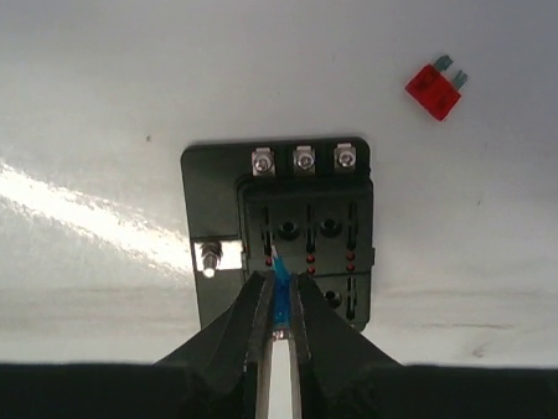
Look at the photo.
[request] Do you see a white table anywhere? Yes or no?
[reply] yes
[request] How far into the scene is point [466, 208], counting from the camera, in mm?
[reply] 200 millimeters
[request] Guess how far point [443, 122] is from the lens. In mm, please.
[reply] 187 millimeters
